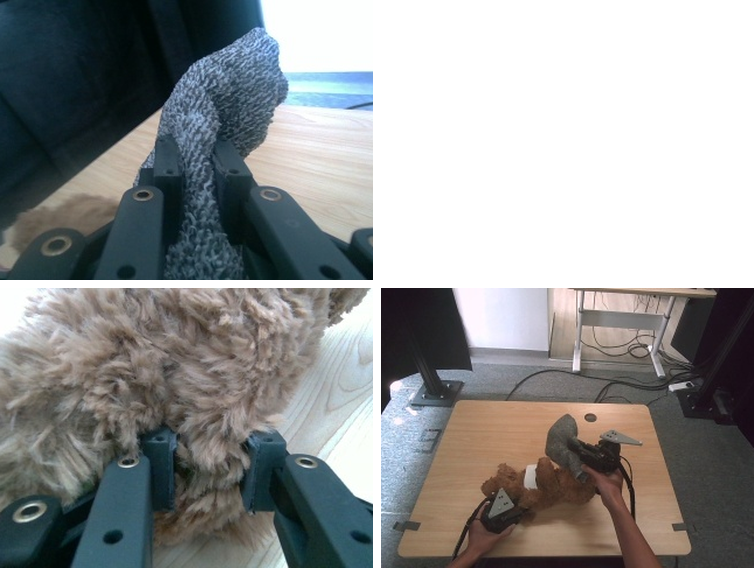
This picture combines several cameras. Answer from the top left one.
what depth is pixel <330, 91> at
Round it. Answer: 1.67 meters from the camera.
what depth is the grey knitted cloth at pixel <225, 110> at
Round it. Answer: 0.10 meters from the camera.
what depth is pixel <311, 133> at
Round it. Answer: 0.42 meters from the camera.
what depth is pixel <198, 249> at
Round it. Answer: 0.08 meters from the camera.
